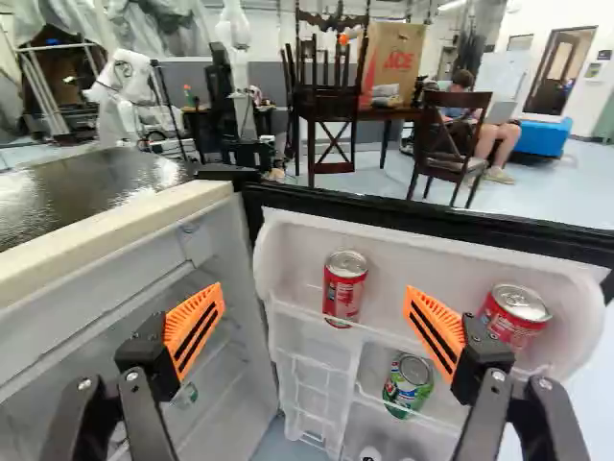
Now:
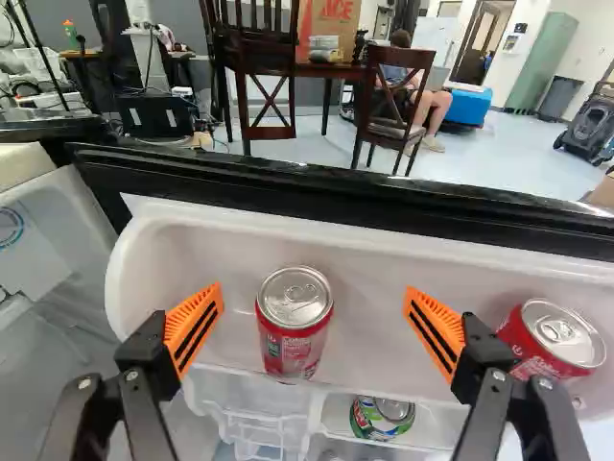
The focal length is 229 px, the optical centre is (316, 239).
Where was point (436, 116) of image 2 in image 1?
[503, 149]
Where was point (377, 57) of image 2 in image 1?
[434, 100]
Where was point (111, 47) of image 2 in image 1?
[217, 105]
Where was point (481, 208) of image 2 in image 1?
[452, 218]
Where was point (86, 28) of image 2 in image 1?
[200, 91]
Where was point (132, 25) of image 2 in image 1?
[236, 90]
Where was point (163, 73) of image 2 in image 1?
[254, 125]
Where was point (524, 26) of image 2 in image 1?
[608, 53]
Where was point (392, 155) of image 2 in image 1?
[450, 186]
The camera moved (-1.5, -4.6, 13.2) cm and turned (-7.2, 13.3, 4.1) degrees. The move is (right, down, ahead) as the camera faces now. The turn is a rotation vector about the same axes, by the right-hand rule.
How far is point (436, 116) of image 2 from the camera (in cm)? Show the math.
Match in image 1: (503, 149)
Lens distortion: small
Without the rotation = (503, 149) rotated by (7.2, -13.3, -4.1) degrees = (428, 119)
Shift in x = 428 - 436 = -8 px, too small to triangulate
Estimated depth: about 256.6 cm
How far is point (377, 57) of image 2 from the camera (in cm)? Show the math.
Match in image 1: (434, 100)
Lens distortion: small
Without the rotation = (434, 100) rotated by (7.2, -13.3, -4.1) degrees = (369, 65)
Shift in x = 369 - 377 = -8 px, too small to triangulate
Estimated depth: about 132.6 cm
